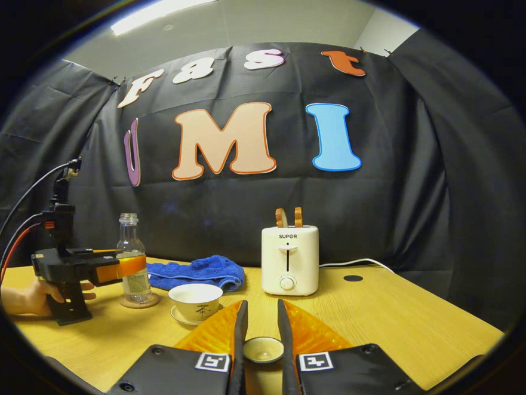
1. Depth reading at the coaster at (x=154, y=300)?
[A] 16.1 centimeters [B] 127.9 centimeters [C] 64.1 centimeters [D] 32.2 centimeters
[D]
2. Could you tell me whether the white toaster would fit into a gap 9 centimeters wide?
[A] Yes [B] No
[B]
3. Checking: how far is the white toaster from my camera right now?
[A] 38.5 centimeters [B] 62.2 centimeters [C] 23.8 centimeters [D] 100.7 centimeters
[A]
